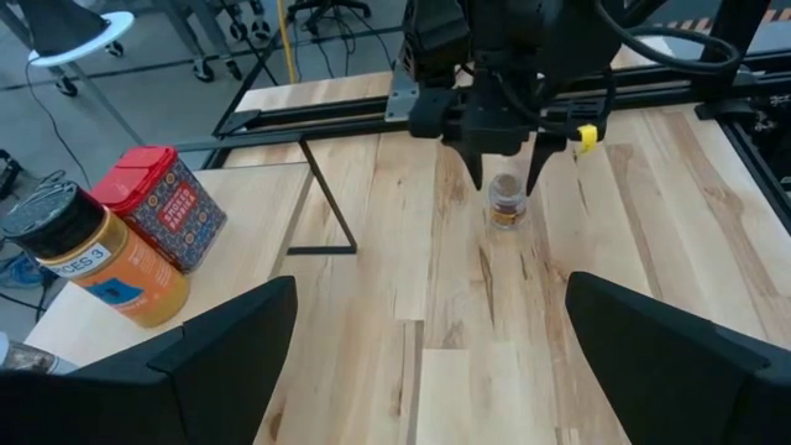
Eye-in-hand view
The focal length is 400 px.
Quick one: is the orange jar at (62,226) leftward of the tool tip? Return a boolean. True
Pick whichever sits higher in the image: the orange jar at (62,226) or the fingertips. The orange jar at (62,226)
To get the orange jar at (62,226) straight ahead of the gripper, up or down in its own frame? down
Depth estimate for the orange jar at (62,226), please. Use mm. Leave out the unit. 224
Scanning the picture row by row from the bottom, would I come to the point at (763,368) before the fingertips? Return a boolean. True
